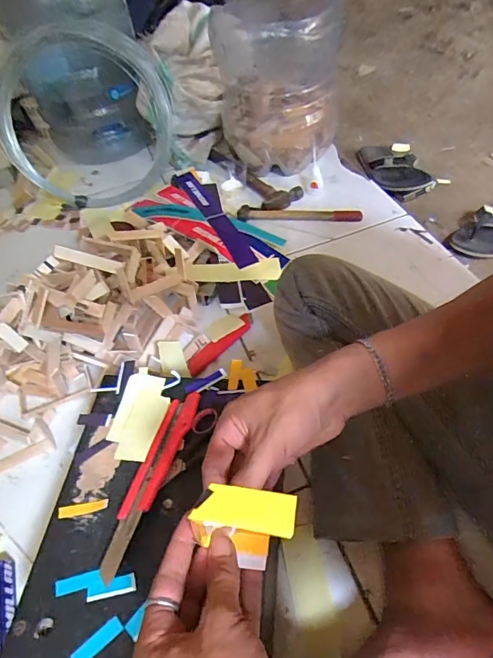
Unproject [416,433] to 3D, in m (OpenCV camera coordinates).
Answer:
(0.188, 0.116, 0.493)

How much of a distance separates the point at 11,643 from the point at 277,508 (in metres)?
0.294

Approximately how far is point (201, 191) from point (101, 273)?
1.173ft

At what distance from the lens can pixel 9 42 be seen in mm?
843

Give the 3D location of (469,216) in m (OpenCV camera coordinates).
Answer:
(0.493, -0.249, 0.988)

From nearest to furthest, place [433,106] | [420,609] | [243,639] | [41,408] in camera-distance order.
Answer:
[243,639] < [420,609] < [41,408] < [433,106]

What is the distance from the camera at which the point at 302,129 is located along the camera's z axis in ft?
2.976

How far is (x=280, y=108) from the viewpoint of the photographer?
0.877 meters

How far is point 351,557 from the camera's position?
491 mm

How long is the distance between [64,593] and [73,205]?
76.1 centimetres

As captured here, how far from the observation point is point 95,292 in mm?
647

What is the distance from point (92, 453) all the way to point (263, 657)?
28.8 centimetres

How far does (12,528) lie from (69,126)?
2.608 feet

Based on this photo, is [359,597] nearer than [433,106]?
Yes

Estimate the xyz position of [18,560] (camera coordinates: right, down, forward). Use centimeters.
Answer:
(-26.5, 26.9, 52.6)

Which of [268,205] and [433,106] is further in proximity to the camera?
[433,106]

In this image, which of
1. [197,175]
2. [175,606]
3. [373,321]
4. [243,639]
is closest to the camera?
[243,639]

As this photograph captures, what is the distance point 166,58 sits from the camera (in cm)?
85.3

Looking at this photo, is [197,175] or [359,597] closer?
[359,597]

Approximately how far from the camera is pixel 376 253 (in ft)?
2.625

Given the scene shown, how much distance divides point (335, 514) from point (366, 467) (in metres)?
0.061

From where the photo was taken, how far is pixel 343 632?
446 millimetres

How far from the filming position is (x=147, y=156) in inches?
41.80
